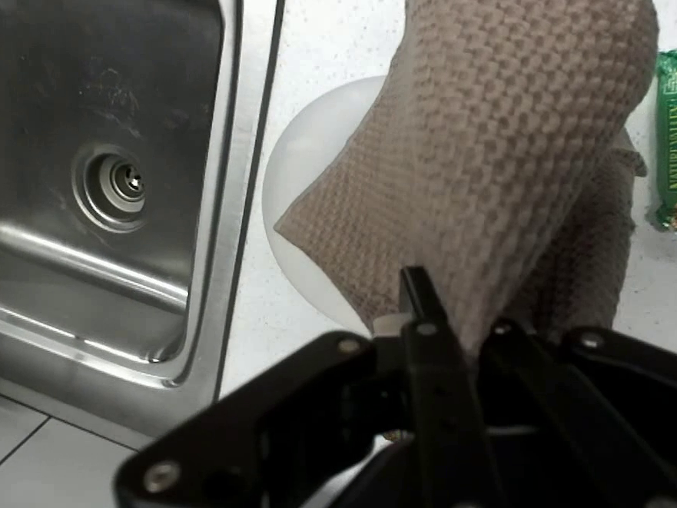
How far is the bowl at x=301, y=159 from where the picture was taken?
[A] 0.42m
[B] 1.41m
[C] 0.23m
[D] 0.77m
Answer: A
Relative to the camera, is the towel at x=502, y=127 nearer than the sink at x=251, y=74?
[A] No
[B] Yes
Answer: B
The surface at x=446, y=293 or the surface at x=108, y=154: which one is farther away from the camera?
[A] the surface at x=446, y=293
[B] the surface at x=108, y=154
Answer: B
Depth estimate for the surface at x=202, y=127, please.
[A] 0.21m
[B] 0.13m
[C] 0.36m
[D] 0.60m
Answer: D
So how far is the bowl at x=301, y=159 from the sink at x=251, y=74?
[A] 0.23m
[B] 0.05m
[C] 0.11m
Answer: C
